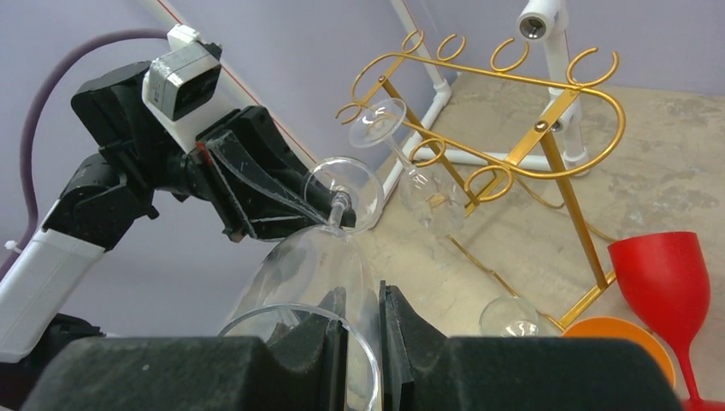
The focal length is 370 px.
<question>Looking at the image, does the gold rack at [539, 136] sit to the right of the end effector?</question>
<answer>yes</answer>
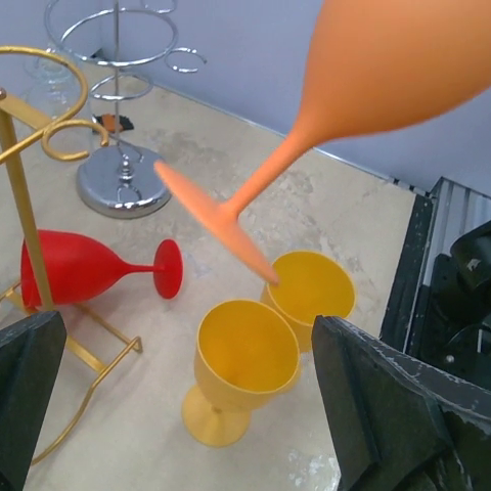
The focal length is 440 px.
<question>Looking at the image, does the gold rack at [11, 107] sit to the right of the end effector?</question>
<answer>no</answer>
